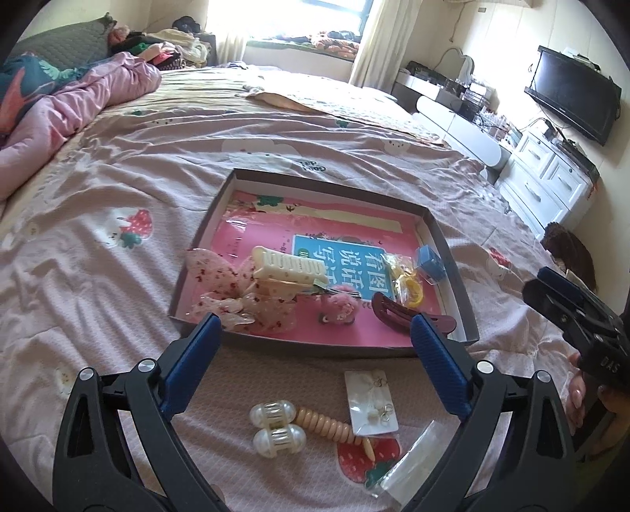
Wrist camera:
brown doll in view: no
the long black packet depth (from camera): not in view
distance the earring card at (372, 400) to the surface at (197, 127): 56.5 cm
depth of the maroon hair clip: 23.9 cm
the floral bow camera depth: 19.6 cm
